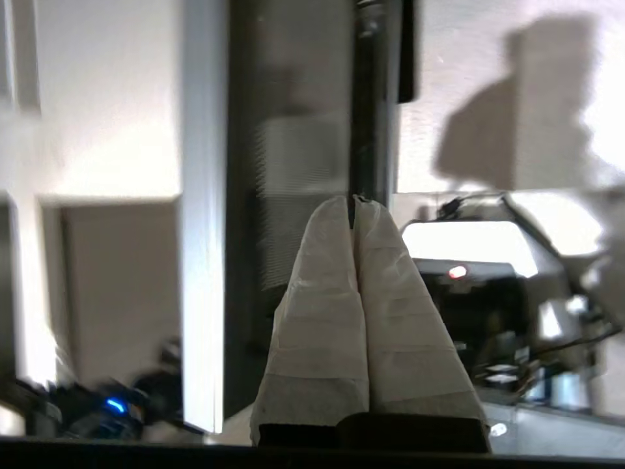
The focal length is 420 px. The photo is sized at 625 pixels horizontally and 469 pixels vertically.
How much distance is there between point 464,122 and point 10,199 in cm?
96.6

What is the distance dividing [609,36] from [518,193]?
146mm

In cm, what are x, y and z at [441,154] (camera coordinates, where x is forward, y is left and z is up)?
(43.4, -13.3, 8.3)

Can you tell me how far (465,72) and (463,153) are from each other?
7.8 centimetres

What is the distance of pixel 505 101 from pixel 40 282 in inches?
38.26

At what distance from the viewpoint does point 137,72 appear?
667 millimetres

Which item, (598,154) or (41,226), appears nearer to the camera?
(598,154)

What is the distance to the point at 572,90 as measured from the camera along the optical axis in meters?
0.369

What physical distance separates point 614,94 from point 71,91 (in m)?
0.828

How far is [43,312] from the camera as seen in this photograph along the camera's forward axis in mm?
931

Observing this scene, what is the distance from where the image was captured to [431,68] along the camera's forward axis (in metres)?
0.428

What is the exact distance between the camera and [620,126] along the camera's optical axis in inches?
13.93

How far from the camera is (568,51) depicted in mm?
367

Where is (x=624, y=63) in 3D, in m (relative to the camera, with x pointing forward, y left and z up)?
(0.348, -0.260, 0.142)

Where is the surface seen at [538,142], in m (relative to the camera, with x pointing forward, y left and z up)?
(0.386, -0.209, 0.085)

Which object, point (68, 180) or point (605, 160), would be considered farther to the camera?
point (68, 180)

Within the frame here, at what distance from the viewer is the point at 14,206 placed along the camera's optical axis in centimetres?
91.9

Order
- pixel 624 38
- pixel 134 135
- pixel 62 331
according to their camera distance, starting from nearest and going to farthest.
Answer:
pixel 624 38, pixel 134 135, pixel 62 331

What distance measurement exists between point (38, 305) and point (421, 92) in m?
0.931

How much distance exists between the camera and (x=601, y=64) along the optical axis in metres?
0.356

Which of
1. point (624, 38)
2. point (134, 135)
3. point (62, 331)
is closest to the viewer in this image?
point (624, 38)

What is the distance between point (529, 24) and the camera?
1.247ft
